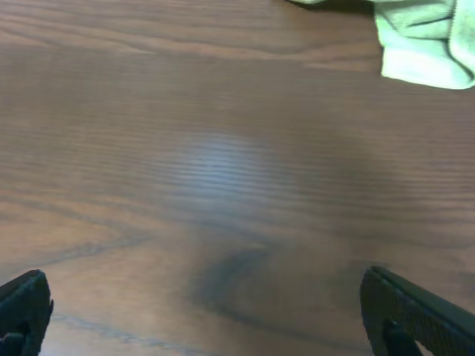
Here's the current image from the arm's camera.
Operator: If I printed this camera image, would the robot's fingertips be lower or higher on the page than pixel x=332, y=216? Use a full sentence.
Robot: The robot's fingertips are lower in the camera image.
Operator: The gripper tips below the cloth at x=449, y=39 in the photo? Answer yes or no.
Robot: Yes.
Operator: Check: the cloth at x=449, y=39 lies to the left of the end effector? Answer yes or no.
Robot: No.
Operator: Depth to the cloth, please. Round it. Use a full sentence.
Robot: In this image, the depth of the cloth is roughly 0.29 metres.
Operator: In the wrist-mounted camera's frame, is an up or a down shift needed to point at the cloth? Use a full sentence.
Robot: Pointing the TCP at the cloth means moving it in the image up.
